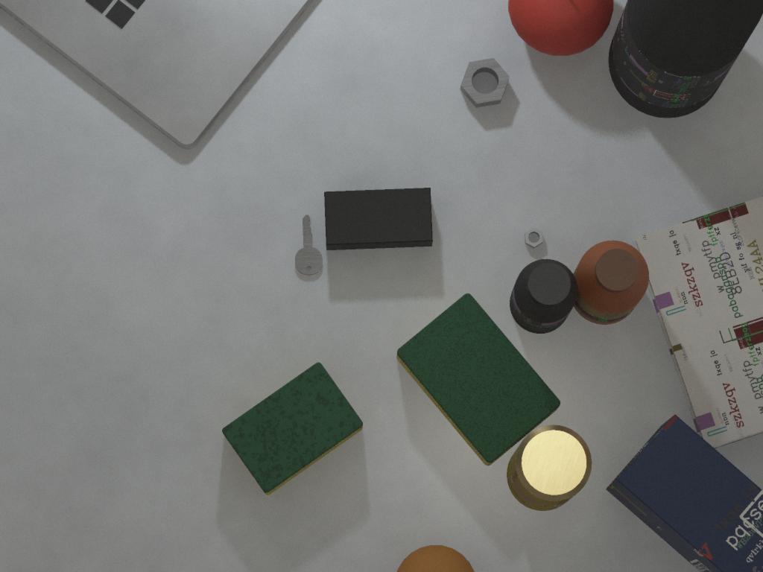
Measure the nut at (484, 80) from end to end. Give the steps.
Actual span: about 3.9 cm
Endpoints: (475, 107), (493, 58)
Apparent span = sqrt((493 - 475)^2 + (107 - 58)^2) = 52 px
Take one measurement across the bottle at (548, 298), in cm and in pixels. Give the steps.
Actual span: about 4.4 cm
Endpoints: (515, 282), (571, 310)
Apparent span = sqrt((571 - 515)^2 + (310 - 282)^2) = 63 px
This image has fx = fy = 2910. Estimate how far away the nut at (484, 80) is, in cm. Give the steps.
Distance = focal length * actual span / apparent span = 2910 * 3.9 / 52 = 218.2 cm
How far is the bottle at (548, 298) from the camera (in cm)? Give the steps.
Distance = focal length * actual span / apparent span = 2910 * 4.4 / 63 = 203.2 cm
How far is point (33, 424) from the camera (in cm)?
215.0
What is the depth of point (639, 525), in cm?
214.3
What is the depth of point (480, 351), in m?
2.123
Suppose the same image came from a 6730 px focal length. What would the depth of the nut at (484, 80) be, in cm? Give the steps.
Distance = focal length * actual span / apparent span = 6730 * 3.9 / 52 = 504.8 cm
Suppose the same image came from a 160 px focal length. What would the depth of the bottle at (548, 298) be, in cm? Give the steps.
Distance = focal length * actual span / apparent span = 160 * 4.4 / 63 = 11.2 cm
